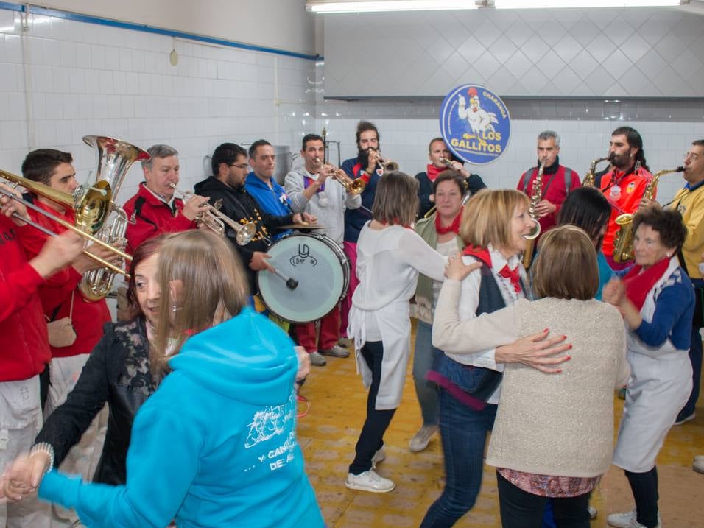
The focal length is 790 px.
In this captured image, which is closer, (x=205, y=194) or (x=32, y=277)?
(x=32, y=277)

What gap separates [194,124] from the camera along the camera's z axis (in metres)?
6.76

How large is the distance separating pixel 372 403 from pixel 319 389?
1760 mm

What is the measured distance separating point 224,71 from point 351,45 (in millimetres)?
2097

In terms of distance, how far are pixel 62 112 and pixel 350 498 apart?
10.1 ft

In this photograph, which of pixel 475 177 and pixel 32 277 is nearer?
pixel 32 277

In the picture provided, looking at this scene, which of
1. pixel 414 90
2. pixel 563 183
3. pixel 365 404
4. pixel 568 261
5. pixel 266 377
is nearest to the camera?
pixel 266 377

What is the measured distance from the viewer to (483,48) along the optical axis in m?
8.51

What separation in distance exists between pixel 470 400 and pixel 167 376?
1.49m

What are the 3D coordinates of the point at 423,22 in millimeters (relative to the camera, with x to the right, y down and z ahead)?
(775, -2639, 8656)

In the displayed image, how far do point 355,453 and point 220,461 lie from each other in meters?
2.88

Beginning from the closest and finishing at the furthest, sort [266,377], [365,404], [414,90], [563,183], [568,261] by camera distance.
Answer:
[266,377] < [568,261] < [365,404] < [563,183] < [414,90]

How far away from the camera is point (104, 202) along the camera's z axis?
3.50m

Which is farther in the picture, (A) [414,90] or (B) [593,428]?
(A) [414,90]

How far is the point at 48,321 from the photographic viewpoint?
3679 mm

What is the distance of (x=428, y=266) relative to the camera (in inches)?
153

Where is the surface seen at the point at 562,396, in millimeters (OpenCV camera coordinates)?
(678, 428, 2543)

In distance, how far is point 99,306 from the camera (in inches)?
156

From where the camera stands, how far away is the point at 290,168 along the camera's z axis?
8562 mm

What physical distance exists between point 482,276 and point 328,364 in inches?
144

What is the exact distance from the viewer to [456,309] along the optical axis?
9.61ft

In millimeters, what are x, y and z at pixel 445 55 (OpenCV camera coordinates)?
(1014, -2271, 8631)

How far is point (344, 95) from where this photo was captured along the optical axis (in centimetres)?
899
